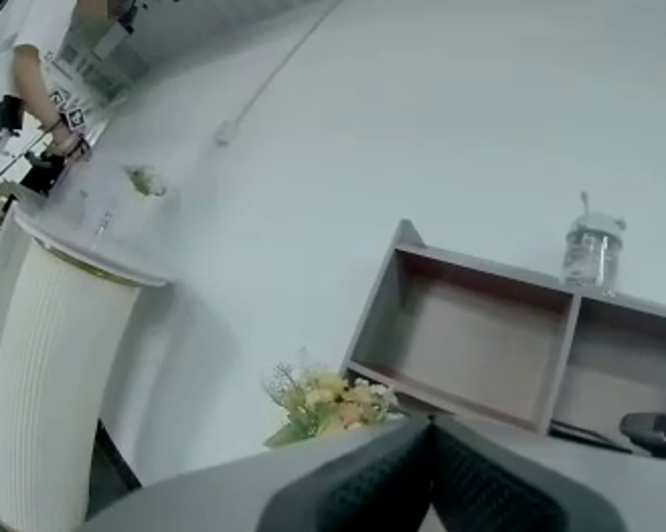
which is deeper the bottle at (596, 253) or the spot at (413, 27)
spot at (413, 27)
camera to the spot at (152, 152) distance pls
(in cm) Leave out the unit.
171.4
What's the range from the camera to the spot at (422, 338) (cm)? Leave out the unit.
55.8
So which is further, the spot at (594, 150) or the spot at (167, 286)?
spot at (167, 286)
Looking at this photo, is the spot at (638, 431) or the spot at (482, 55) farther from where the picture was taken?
spot at (482, 55)
